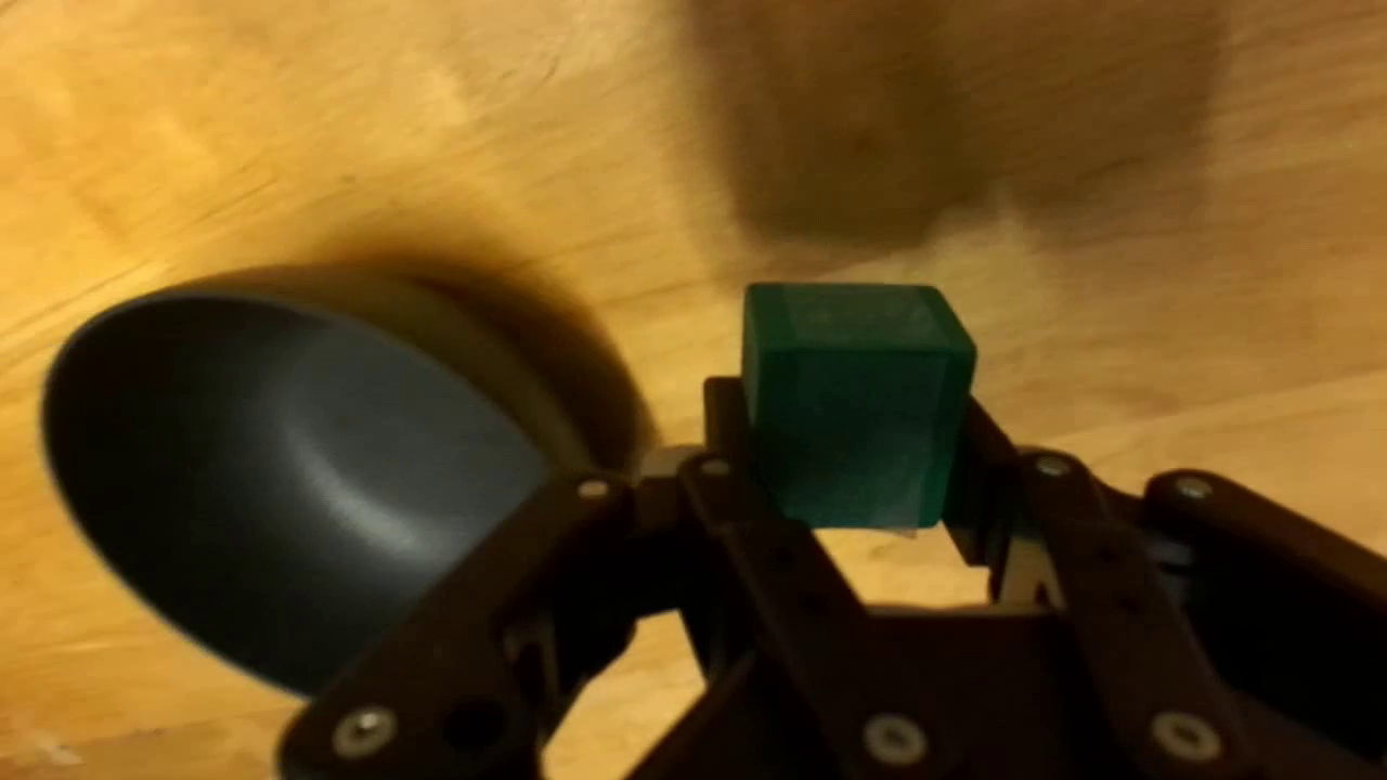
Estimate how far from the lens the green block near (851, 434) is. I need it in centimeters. ~14.1 centimeters.
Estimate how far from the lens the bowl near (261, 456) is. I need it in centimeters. ~29.5 centimeters.
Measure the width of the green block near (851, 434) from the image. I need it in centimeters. ~3.8 centimeters.
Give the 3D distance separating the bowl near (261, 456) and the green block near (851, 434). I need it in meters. ~0.244 meters.
